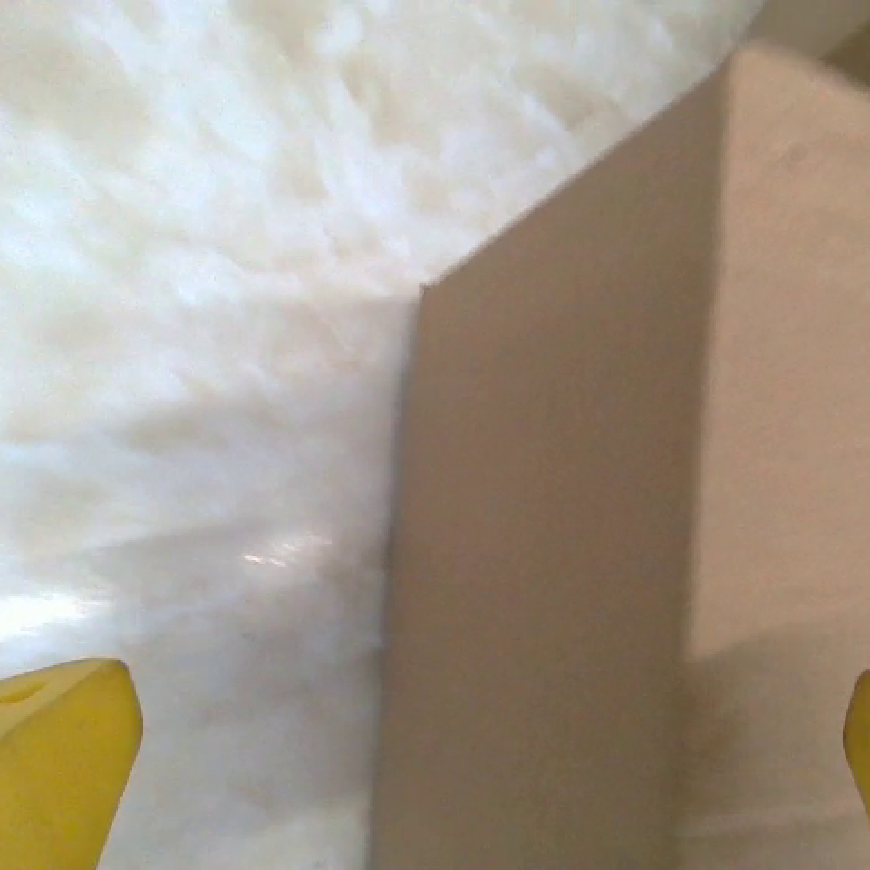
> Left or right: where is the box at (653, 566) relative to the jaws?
Right.
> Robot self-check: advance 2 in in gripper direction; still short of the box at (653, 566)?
No.
